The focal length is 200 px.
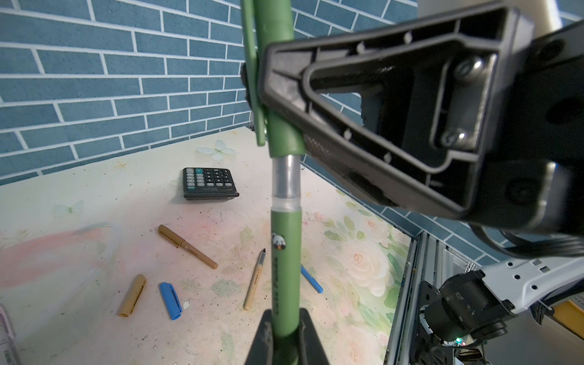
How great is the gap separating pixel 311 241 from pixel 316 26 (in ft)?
1.940

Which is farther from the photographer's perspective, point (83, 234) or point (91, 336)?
point (83, 234)

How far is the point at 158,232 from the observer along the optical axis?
0.400m

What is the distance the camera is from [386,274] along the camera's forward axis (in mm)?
497

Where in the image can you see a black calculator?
(210, 184)

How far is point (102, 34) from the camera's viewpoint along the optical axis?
1.254 feet

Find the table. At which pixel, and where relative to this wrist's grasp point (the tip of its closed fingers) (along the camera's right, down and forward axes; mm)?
(79, 206), offset (-395, -41, 302)

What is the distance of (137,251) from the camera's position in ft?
1.212

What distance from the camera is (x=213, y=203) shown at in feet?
1.630

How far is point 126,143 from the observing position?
1.704 ft

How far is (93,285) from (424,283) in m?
0.667

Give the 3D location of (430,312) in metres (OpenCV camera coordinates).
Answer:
(0.292, 0.208, 0.405)

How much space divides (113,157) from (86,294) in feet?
1.112

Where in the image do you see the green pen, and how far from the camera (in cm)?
[286, 268], 7.2 cm

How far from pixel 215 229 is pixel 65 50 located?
394 mm

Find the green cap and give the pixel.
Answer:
(271, 25)

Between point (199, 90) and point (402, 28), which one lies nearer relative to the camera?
point (402, 28)

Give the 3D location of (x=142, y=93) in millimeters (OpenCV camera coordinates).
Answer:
(-337, -236, 487)

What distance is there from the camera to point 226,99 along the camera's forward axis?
2.285 feet

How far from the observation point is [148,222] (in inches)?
16.30
